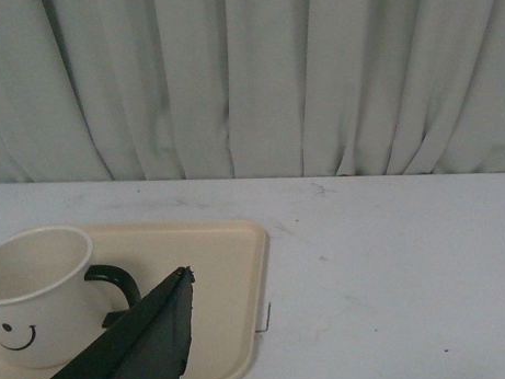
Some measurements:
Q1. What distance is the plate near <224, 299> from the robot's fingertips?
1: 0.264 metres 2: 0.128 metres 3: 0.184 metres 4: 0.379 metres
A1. 4

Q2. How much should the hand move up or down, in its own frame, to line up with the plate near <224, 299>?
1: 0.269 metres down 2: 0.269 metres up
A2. 1

